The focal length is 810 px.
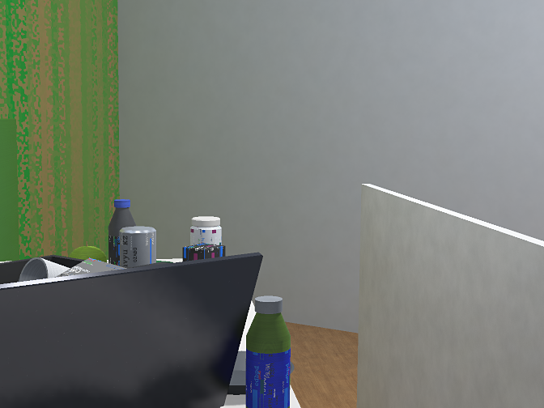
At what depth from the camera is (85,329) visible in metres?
0.731

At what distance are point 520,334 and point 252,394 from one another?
398 millimetres

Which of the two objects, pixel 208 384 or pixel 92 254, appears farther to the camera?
pixel 92 254

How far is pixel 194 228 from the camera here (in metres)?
1.617

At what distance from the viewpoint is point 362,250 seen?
1.926 metres

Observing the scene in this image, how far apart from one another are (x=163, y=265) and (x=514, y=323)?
54.0 centimetres

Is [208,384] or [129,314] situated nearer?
[129,314]

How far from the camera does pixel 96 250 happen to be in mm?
1593

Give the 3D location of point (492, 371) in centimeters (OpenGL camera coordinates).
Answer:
(31.6, -24.0, -114.7)

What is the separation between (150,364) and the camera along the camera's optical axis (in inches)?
31.57

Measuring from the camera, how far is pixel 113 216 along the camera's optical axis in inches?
61.25

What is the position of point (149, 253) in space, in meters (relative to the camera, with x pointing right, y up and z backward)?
(-0.223, -0.091, -1.478)

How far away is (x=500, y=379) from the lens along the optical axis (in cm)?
111.9

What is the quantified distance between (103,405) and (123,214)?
31.19 inches

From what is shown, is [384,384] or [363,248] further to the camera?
[363,248]

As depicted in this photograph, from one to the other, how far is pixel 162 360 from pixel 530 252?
1.638 ft

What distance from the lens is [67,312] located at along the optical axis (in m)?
0.711
